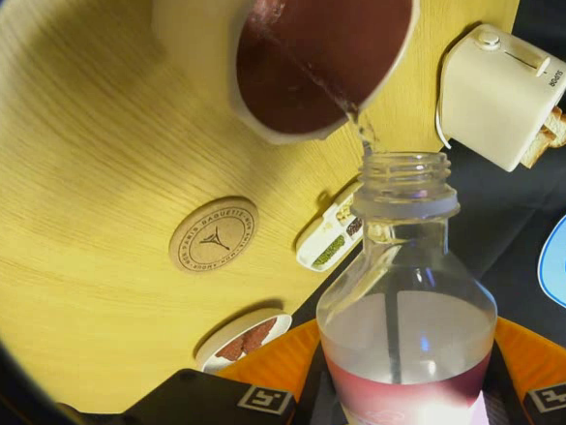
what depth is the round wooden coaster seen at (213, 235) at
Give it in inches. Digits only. 11.1
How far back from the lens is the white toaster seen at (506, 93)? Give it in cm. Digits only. 27.7
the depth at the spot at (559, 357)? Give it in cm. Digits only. 6.8
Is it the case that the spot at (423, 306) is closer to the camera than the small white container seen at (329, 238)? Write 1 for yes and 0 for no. 1
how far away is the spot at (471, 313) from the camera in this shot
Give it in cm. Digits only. 8.1
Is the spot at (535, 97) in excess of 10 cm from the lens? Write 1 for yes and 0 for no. 1
